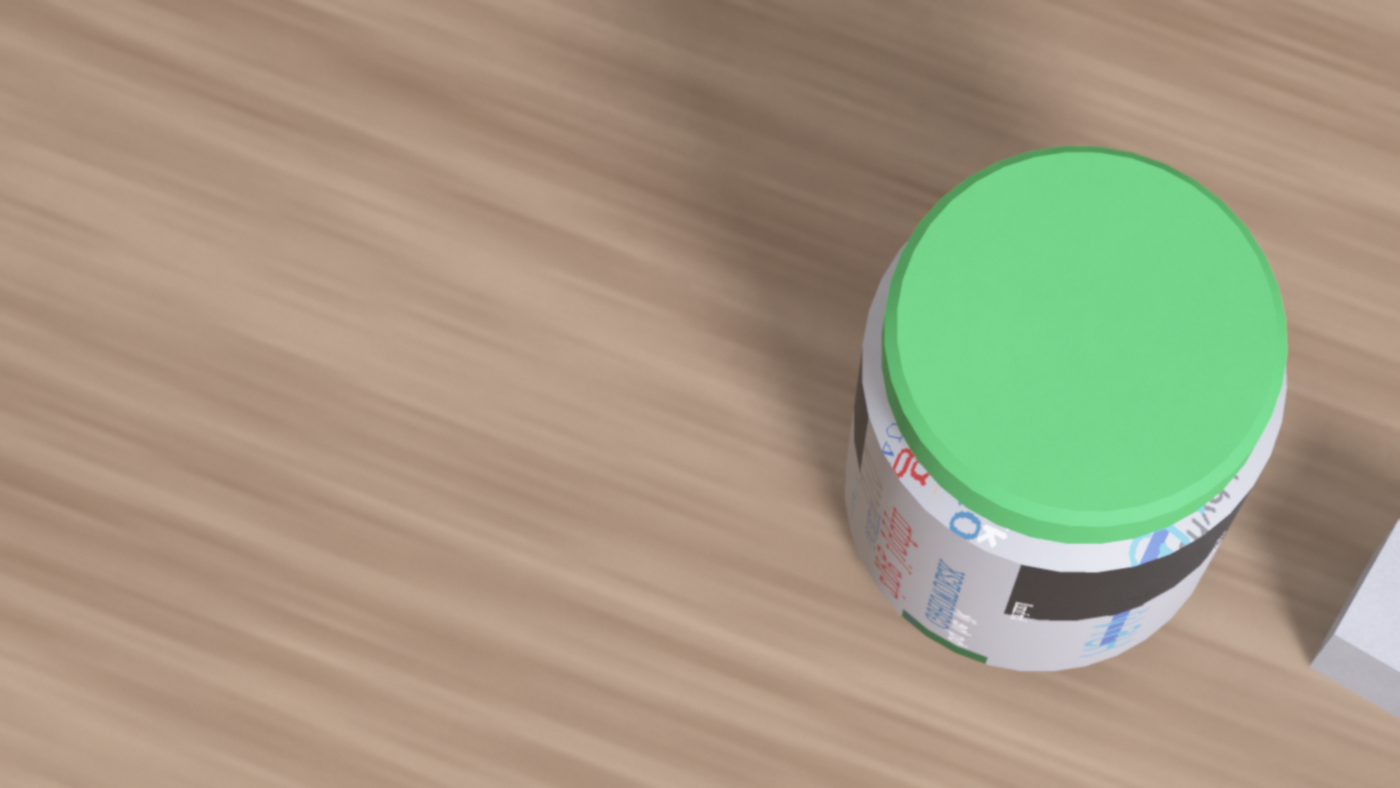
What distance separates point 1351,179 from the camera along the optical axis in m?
0.654

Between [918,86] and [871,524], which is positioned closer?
[871,524]

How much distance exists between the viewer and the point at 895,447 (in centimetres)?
55.1

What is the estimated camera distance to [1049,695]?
0.621m

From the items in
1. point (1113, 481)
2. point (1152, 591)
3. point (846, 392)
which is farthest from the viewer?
point (846, 392)

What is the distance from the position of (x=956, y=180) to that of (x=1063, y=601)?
0.119 meters

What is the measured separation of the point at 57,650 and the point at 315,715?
0.052m

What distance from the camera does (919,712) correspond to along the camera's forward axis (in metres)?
0.620

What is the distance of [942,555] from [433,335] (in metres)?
0.130

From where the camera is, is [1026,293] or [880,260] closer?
[1026,293]

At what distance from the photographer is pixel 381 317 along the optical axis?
25.40 inches

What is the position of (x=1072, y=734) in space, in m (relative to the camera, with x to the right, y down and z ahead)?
(0.071, 0.065, 0.619)

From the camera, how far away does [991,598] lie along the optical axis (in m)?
0.573

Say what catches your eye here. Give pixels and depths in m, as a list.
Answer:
- jar (1062, 405): 0.534 m

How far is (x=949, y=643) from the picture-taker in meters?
0.614

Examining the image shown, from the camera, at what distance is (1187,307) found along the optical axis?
539 mm

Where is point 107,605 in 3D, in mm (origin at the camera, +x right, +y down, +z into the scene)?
(-114, 41, 627)

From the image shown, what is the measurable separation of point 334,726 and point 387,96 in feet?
0.428
